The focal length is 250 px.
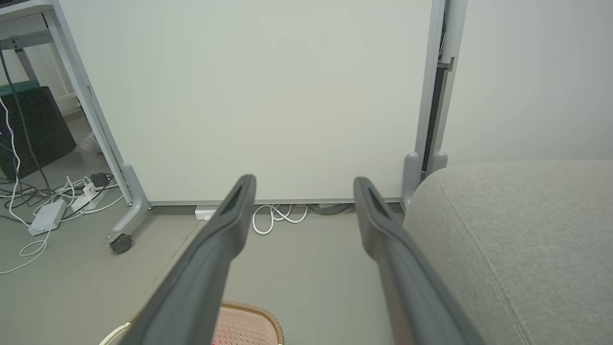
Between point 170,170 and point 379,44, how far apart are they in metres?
0.764

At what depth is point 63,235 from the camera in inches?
35.94

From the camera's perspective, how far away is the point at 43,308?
64.2 cm

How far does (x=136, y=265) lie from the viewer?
2.485 feet

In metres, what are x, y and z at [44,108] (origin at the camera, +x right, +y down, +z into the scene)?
(-1.810, -0.441, 1.611)

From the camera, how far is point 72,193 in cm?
114.7

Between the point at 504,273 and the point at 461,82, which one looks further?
the point at 461,82

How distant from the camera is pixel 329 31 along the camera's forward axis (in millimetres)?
599

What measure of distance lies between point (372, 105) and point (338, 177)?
24.5cm

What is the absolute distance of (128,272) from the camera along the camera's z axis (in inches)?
28.98

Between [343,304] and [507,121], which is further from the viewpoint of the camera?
[507,121]

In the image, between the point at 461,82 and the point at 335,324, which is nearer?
the point at 335,324

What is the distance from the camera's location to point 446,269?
32.0 cm

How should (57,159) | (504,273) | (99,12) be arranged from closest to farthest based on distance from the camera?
(504,273) < (99,12) < (57,159)

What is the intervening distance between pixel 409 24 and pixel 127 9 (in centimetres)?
71.2

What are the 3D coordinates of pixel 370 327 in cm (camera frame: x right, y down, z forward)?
(14.2, 34.5, 54.4)

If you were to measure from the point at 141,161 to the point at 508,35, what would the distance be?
1.124 metres

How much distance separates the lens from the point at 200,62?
26.05 inches

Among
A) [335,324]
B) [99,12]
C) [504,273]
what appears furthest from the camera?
[99,12]

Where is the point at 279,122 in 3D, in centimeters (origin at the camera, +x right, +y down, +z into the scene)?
(-8.1, -14.8, 72.7)

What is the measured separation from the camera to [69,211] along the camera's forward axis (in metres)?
1.055

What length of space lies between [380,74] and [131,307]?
2.918 ft

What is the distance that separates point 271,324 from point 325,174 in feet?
1.562
